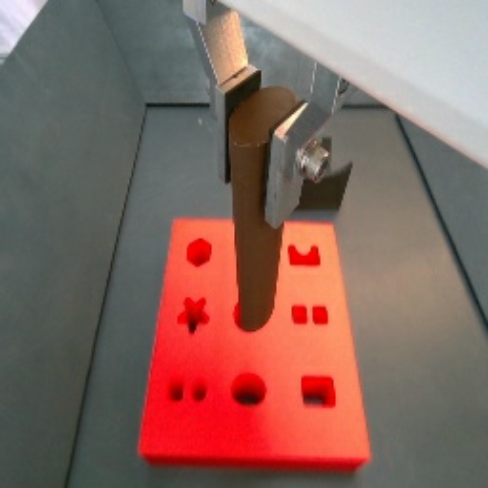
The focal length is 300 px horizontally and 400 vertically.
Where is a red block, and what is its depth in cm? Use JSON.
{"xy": [284, 393], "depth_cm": 31.7}
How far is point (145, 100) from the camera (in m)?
0.642
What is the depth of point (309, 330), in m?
0.351
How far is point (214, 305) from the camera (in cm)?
36.5
